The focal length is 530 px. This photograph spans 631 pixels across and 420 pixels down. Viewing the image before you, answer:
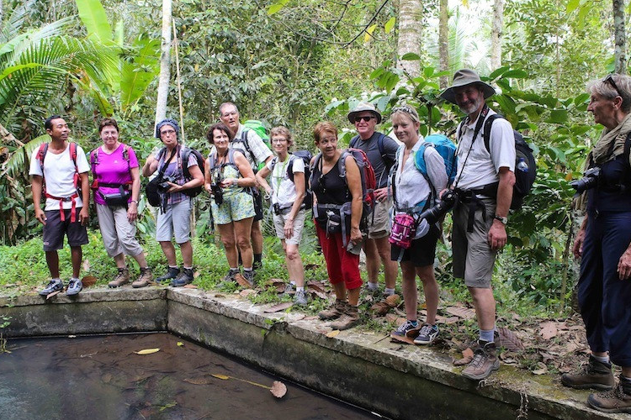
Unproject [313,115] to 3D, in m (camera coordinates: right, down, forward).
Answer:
(-0.03, -1.85, 10.27)

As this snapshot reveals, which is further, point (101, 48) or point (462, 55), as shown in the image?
point (462, 55)

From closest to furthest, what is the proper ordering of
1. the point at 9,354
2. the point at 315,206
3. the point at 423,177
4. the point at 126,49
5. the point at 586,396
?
the point at 586,396, the point at 423,177, the point at 315,206, the point at 9,354, the point at 126,49

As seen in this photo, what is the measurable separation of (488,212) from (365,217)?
4.48 ft

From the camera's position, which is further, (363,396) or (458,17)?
(458,17)

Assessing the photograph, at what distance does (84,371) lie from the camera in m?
4.76

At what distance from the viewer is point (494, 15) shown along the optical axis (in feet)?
32.9

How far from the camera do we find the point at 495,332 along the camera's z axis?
145 inches

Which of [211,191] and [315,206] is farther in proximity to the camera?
[211,191]

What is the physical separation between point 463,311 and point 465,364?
105 cm

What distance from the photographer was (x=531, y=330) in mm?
3795

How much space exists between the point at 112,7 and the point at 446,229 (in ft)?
43.4

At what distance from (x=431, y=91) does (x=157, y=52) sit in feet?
18.1

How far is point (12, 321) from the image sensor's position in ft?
18.3

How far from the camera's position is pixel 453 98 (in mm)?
3322

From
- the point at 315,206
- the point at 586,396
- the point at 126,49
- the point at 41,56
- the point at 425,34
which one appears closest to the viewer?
the point at 586,396

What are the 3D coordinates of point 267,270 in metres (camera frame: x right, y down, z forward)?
(-0.52, 0.66, 5.88)

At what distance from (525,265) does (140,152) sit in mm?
6131

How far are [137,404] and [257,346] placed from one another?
1.02 metres

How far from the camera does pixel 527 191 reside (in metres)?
3.05

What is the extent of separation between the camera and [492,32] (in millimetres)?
10092

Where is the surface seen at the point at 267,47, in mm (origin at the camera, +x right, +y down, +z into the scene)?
(-916, -3183, 10314)

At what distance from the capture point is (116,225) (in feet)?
18.8
